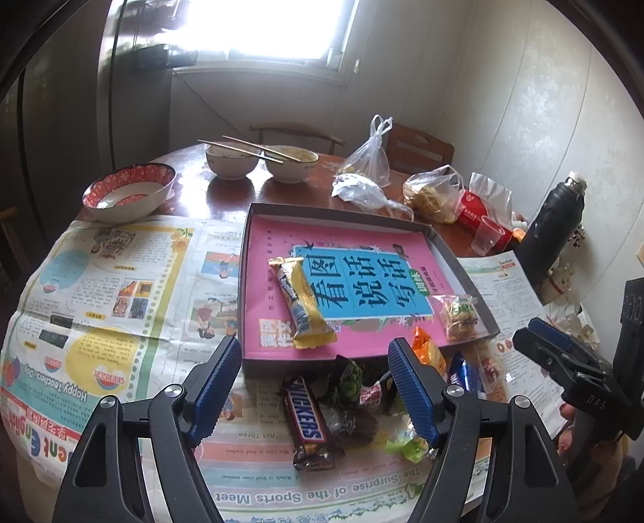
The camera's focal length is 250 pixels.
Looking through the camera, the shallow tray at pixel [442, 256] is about 36.9 cm away.
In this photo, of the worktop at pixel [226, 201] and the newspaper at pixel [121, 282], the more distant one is the worktop.
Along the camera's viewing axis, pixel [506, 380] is 24.1 cm out.
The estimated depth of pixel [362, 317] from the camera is 26.1 cm.
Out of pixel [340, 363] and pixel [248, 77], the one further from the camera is pixel [248, 77].
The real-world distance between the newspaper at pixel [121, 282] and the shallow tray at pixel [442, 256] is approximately 45.7 cm.
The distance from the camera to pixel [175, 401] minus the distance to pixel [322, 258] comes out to -25.1 cm.
